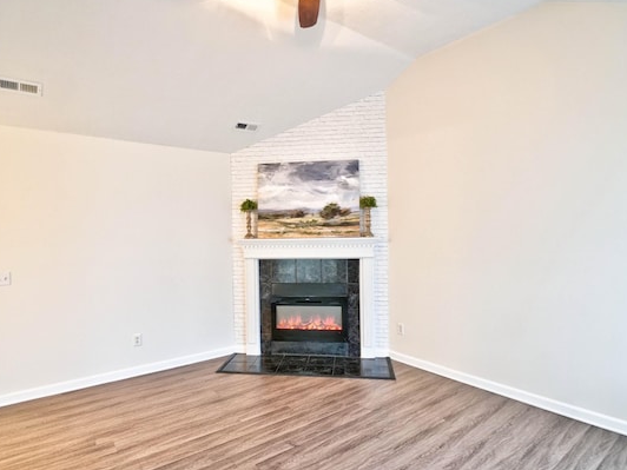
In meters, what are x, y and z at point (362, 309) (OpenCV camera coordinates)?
(0.58, 0.88, 4.24)

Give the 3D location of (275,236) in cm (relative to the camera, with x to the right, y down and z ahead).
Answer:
(-47, 1, 430)

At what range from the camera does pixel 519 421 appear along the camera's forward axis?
2.82m

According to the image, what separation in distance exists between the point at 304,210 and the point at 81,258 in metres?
2.41

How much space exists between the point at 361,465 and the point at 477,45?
368 cm

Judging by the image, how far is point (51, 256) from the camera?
3298 mm

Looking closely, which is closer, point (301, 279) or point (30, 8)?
point (30, 8)

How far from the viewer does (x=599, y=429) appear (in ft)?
8.86

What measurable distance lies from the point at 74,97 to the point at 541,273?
4190mm

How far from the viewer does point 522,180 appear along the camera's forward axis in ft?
10.2

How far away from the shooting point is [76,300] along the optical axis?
3425 millimetres

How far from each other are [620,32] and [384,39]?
5.74 feet

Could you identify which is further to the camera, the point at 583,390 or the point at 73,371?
the point at 73,371

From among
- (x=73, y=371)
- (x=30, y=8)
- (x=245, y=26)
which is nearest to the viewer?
(x=30, y=8)

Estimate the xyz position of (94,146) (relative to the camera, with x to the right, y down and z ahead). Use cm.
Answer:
(-222, -90, 351)

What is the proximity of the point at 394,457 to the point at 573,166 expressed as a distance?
255cm

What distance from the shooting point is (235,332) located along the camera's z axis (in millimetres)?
4457

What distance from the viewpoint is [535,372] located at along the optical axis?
3.08 metres

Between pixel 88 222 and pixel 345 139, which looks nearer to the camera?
pixel 88 222

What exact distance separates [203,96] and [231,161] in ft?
3.77

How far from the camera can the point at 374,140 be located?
14.0ft

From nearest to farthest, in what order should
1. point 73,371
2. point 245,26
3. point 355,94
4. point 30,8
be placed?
point 30,8 → point 245,26 → point 73,371 → point 355,94

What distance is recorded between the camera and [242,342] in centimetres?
445
